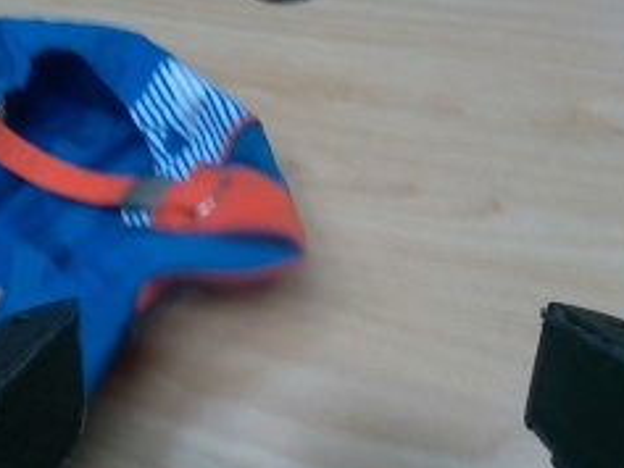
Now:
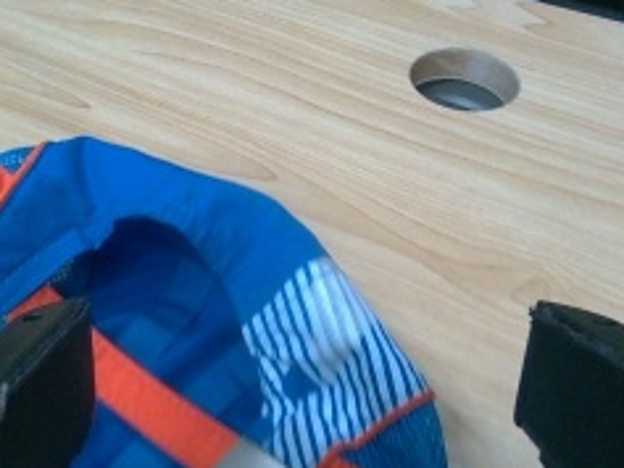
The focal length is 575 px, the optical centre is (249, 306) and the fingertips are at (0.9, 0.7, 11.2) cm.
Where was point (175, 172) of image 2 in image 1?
[66, 28]
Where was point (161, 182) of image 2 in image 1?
[57, 33]
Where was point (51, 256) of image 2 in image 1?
out of view
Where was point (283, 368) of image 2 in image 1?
[162, 134]
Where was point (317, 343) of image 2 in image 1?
[179, 104]
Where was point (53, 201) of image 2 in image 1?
out of view
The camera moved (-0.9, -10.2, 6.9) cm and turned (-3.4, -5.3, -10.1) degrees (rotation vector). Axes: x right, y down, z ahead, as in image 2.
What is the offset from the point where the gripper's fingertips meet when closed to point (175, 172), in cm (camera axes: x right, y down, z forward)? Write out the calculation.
Match in image 1: (66, 28)
Lens distortion: small
Corrected for the turn = (66, 28) rotated by (3.4, 5.3, 10.1) degrees = (172, -33)
Shift in y = -33 - 172 = -205 px
Pixels from centre = -33 - 306 = -339 px
Depth = (focal length * move down - pixels from centre * move ahead) / shift = (575 * (-10.2) - (-339) * 6.9) / (-205) = (-5865 - (-2339.1)) / (-205) = -3525.9 / (-205) = 17.2 cm
Right of the camera = (x - centre x) * depth / focal length = (175 - 249) * 17.2 / 575 = -2.2 cm
Down from the camera = (y - centre y) * depth / focal length = (172 - 306) * 17.2 / 575 = -4.0 cm
Offset = (right, down, depth) - fingertips = (-2.2, -4.0, 17.2) - (0.9, 0.7, 11.2) = (-3.1, -4.7, 6.0) cm
Between the fingers? no
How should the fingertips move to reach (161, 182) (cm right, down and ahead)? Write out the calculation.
Match in image 1: (57, 33)
Lens distortion: small
Corrected for the turn = (57, 33) rotated by (3.4, 5.3, 10.1) degrees = (163, -29)
Shift in y = -29 - 182 = -211 px
Pixels from centre = -29 - 306 = -335 px
Depth = (focal length * move down - pixels from centre * move ahead) / shift = (575 * (-10.2) - (-335) * 6.9) / (-211) = (-5865 - (-2311.5)) / (-211) = -3553.5 / (-211) = 16.8 cm
Right of the camera = (x - centre x) * depth / focal length = (161 - 249) * 16.8 / 575 = -2.6 cm
Down from the camera = (y - centre y) * depth / focal length = (182 - 306) * 16.8 / 575 = -3.6 cm
Offset = (right, down, depth) - fingertips = (-2.6, -3.6, 16.8) - (0.9, 0.7, 11.2) = (-3.5, -4.3, 5.6) cm
Between the fingers? no
